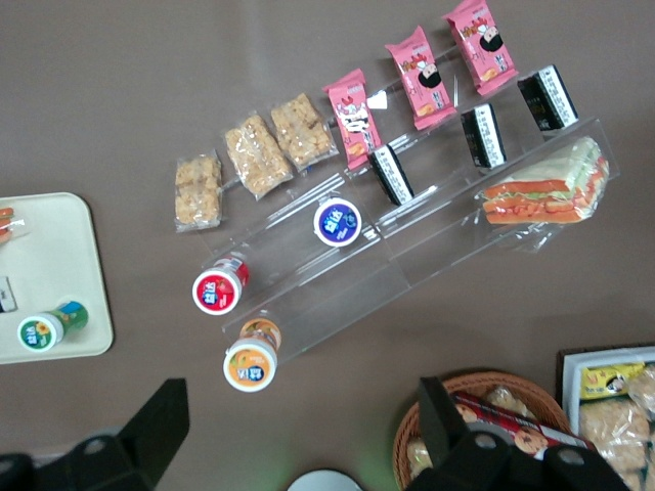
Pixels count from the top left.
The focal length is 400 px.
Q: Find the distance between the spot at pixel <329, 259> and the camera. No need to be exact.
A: ~0.63 metres.
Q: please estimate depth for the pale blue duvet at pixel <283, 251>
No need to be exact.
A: I'd need a view that shows the pale blue duvet, and this one doesn't.
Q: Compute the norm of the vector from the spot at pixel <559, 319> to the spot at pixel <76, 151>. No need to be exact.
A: ~0.82 metres.
